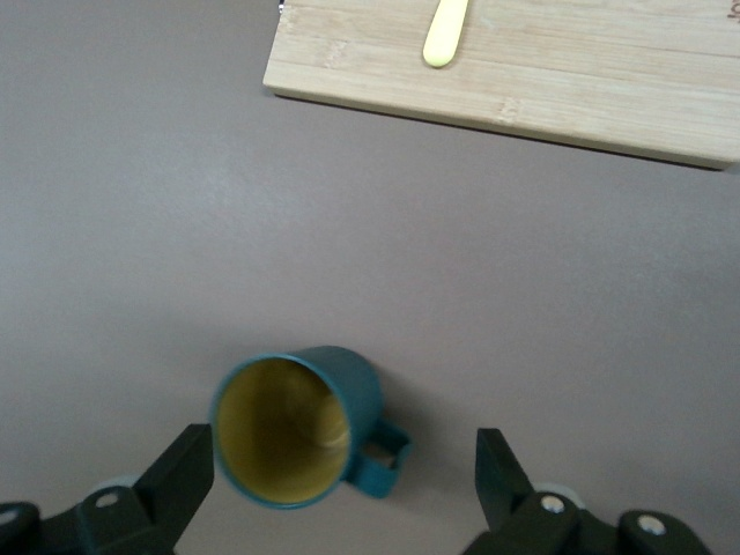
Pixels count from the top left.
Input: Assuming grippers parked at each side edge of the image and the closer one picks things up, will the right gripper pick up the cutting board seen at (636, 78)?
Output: yes
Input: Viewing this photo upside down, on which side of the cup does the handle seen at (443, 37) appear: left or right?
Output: left
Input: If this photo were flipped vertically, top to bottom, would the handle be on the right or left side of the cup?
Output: right
